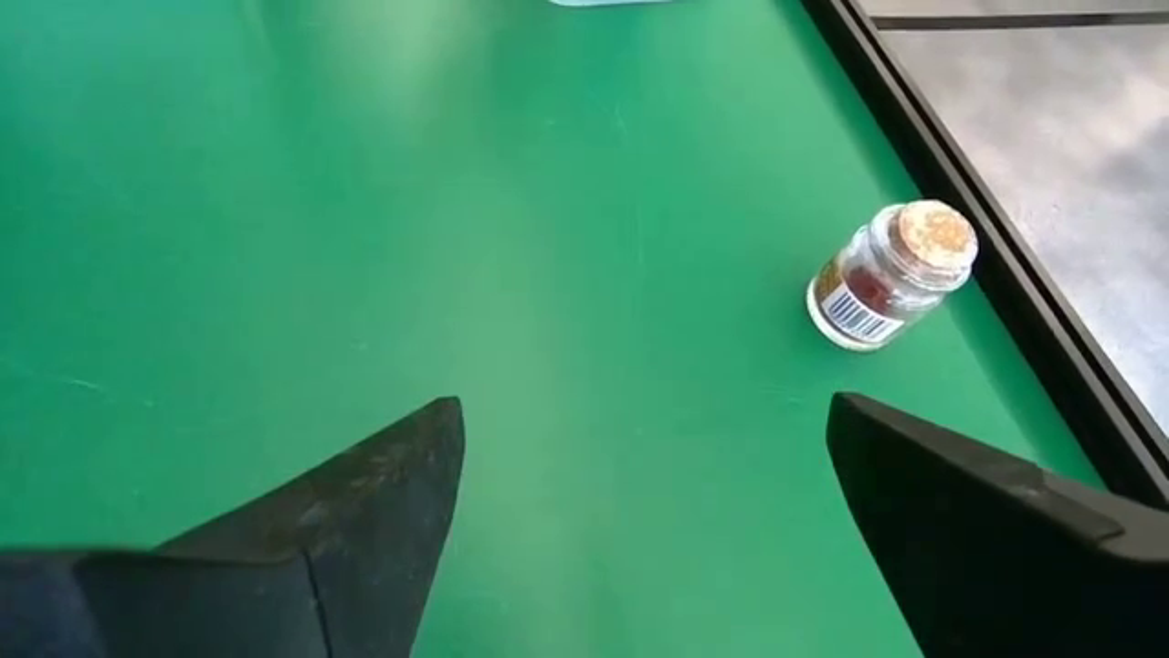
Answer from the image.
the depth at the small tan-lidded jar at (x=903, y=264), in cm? 21.0 cm
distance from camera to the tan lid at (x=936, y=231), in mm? 210 mm
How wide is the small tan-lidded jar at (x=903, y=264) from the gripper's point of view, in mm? 40 mm
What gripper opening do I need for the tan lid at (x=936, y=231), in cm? 2.9 cm
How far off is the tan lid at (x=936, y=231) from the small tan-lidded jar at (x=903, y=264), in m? 0.016 m
